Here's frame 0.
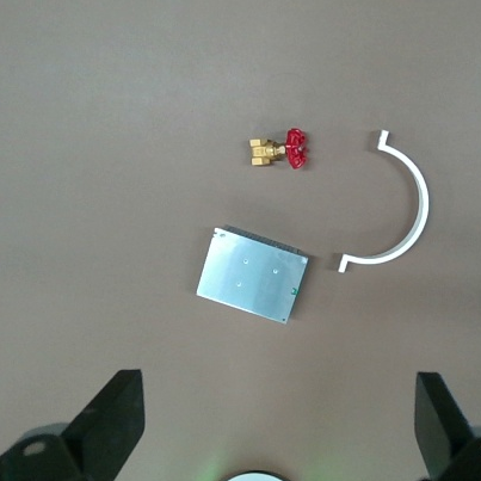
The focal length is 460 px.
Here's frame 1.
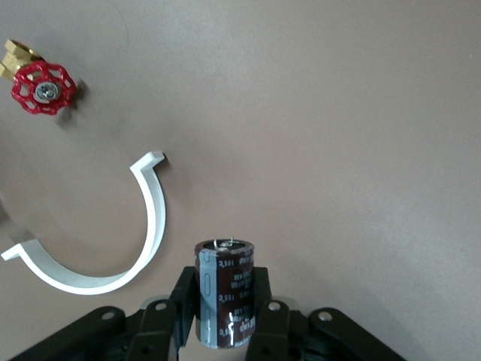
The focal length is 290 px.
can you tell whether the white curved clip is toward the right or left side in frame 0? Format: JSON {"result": "right"}
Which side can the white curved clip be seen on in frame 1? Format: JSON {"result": "left"}
